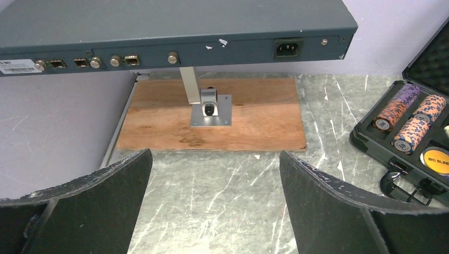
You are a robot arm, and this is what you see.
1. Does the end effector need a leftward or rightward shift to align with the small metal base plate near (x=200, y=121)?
left
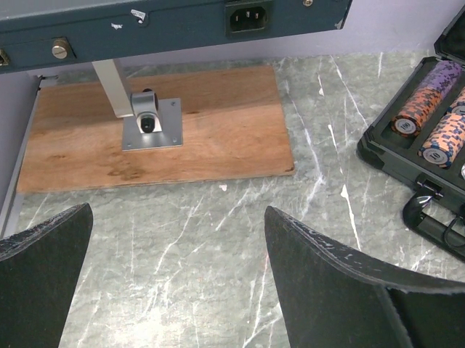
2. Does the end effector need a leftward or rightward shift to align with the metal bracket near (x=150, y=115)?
left
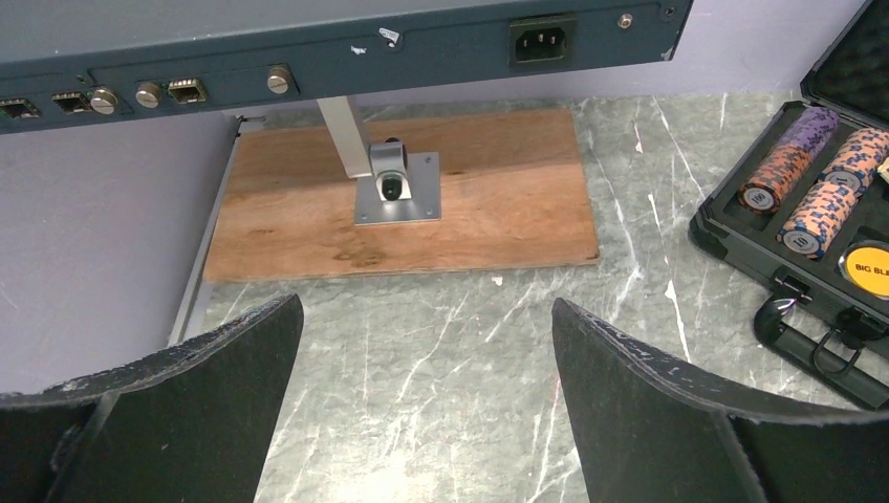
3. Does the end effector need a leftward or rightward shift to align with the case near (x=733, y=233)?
right
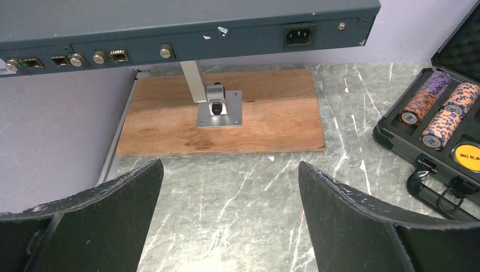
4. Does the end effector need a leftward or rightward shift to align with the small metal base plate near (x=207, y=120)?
left
